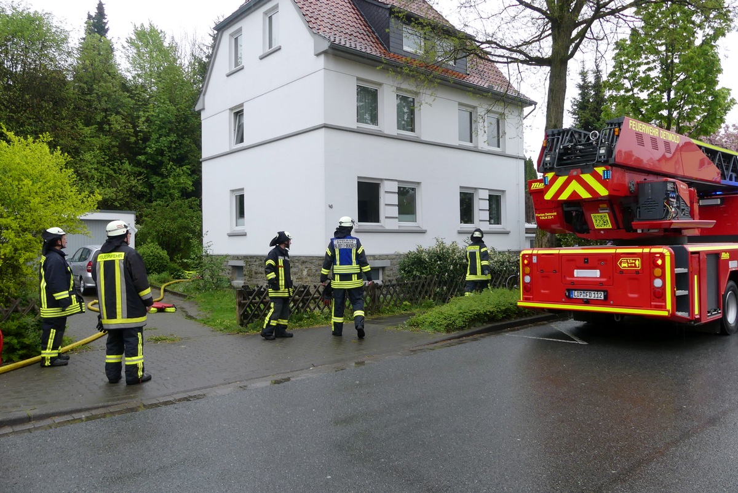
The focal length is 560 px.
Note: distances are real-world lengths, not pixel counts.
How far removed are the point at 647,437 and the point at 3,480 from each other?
4846mm

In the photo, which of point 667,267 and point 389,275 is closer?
point 667,267

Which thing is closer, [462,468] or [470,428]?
[462,468]

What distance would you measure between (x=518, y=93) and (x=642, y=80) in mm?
6095

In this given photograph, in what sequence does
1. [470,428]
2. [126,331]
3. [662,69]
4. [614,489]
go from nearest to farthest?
1. [614,489]
2. [470,428]
3. [126,331]
4. [662,69]

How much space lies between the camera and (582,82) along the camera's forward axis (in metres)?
32.6

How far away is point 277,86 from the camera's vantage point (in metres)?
16.2

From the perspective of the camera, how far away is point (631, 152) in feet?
28.2

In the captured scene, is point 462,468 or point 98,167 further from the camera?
point 98,167

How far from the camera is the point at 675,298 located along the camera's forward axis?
26.0 feet

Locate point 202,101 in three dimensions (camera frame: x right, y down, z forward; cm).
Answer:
(-580, -505, 1966)

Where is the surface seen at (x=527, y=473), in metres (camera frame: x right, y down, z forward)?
(1.09, 1.56, 3.88)

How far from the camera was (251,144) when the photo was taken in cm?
1703

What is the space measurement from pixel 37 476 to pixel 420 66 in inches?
513

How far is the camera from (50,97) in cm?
2636

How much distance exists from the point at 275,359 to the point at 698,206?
758 centimetres

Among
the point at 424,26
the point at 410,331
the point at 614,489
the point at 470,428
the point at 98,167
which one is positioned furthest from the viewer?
the point at 98,167

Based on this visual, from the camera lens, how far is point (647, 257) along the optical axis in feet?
26.7

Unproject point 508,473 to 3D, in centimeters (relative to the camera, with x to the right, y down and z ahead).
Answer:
(96, 156, 387)

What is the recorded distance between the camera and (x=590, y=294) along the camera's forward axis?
28.7 ft

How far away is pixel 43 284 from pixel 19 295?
5.97 feet

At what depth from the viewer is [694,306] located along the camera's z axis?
8109mm

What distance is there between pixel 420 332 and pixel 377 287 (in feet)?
8.89
